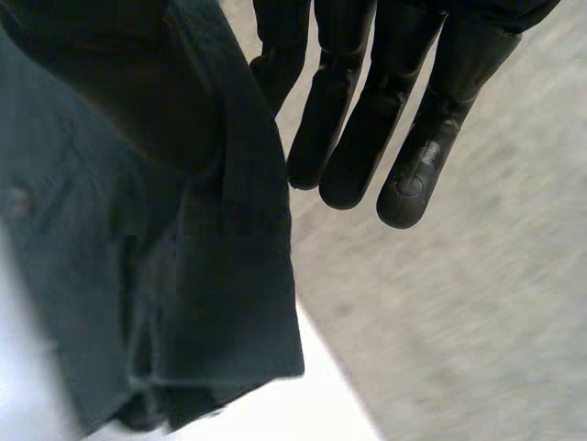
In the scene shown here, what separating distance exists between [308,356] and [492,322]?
30.3 cm

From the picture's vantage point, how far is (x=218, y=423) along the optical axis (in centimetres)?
38.2

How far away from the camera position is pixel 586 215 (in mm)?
533

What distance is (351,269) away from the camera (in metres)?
0.70

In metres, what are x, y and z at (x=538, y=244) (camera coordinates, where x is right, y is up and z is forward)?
(0.388, -0.043, 0.559)

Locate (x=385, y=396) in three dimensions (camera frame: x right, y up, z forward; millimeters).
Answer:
(174, -325, 654)

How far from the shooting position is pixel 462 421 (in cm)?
59.3

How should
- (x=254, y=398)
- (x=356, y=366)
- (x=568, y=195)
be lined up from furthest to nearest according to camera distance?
(x=356, y=366) > (x=568, y=195) > (x=254, y=398)

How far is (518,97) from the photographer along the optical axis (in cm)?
58.4

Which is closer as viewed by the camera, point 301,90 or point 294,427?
point 294,427

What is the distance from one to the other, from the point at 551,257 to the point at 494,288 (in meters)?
0.09

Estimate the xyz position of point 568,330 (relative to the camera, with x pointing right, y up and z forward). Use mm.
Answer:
(415, -168, 535)

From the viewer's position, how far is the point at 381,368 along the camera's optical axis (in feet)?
2.17

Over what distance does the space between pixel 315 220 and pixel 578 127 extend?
45.7cm

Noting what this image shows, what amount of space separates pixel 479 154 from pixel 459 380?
1.246 ft

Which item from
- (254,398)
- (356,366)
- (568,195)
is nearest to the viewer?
(254,398)

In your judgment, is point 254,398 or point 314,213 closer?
point 254,398

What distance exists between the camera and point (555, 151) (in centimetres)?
55.6

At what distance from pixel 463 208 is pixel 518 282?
0.14 metres

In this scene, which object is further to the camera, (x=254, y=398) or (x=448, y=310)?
(x=448, y=310)

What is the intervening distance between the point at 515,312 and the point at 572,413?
15.4cm

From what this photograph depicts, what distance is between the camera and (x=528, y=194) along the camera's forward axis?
22.39 inches

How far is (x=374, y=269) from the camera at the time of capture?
678 mm
